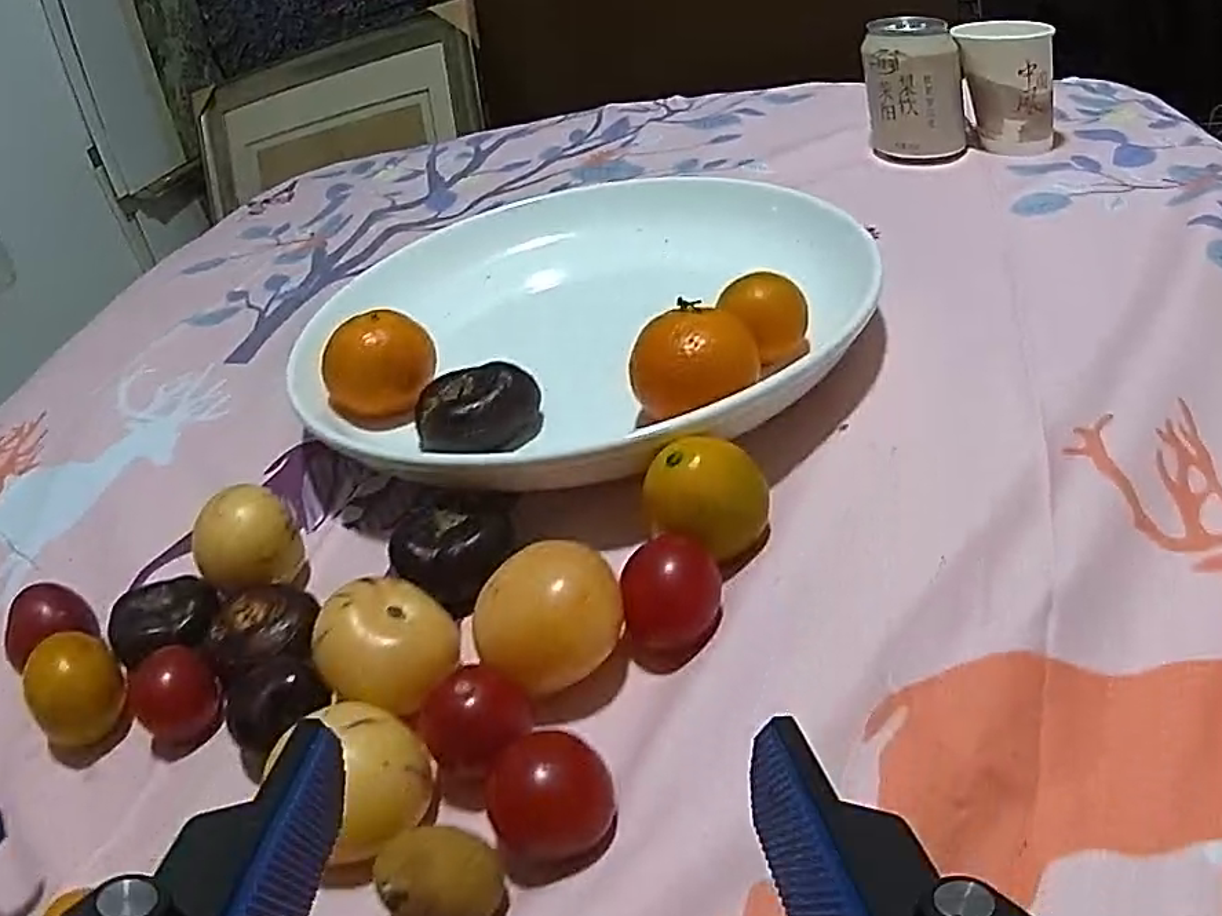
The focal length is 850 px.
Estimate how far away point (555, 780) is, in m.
0.181
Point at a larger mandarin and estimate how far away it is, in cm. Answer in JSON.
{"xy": [695, 361], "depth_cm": 27.4}
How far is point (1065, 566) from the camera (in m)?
0.201
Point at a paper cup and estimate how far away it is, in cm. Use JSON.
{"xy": [1005, 86], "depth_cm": 42.9}
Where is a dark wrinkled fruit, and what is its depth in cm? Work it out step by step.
Location: (481, 405)
Opposite edges: (413, 411), (540, 404)
Apparent size = √((540 - 413)² + (411 - 404)²) = 127 px
True size ≈ 4.7 cm
Depth = focal length · true size / apparent size = 850 · 4.7 / 127 = 31.5 cm
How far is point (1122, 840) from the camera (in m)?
0.150
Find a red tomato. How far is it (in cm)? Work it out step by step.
Location: (550, 795)
Opposite edges: (493, 826), (612, 776)
Apparent size = √((612 - 493)² + (826 - 776)²) = 129 px
True size ≈ 2.9 cm
Depth = focal length · true size / apparent size = 850 · 2.9 / 129 = 19.1 cm
